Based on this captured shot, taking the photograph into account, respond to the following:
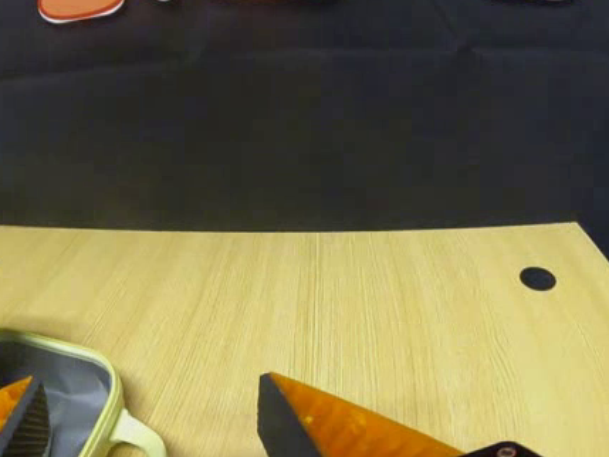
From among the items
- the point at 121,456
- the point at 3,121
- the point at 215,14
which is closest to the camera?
the point at 121,456

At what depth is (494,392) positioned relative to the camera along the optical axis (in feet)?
1.402

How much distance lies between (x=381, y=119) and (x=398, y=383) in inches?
13.10

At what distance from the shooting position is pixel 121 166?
0.603m

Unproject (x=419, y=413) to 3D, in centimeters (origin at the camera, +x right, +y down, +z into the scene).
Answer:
(12.4, 19.3, 41.1)

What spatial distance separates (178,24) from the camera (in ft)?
1.525

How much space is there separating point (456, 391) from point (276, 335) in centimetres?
21.0

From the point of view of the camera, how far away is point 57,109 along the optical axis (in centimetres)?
53.7

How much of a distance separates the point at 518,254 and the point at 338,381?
1.129 ft

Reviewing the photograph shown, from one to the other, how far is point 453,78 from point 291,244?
331 millimetres

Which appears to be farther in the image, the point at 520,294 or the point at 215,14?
the point at 520,294

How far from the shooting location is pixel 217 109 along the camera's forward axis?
21.35 inches

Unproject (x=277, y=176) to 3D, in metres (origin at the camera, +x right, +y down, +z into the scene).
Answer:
(-0.034, -0.077, 0.613)

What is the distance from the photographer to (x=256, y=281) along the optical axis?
0.589 meters

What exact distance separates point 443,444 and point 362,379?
356mm

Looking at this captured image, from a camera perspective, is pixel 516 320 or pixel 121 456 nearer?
pixel 121 456

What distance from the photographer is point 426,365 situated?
465 millimetres

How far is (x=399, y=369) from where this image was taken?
0.461m

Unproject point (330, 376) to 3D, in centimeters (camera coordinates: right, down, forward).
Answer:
(3.4, 16.5, 45.2)

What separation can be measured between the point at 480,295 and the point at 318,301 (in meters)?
0.207

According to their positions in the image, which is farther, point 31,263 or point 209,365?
point 31,263

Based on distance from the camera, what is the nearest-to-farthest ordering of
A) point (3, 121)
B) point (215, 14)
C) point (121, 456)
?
point (121, 456) → point (215, 14) → point (3, 121)

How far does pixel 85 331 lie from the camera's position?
0.492 meters
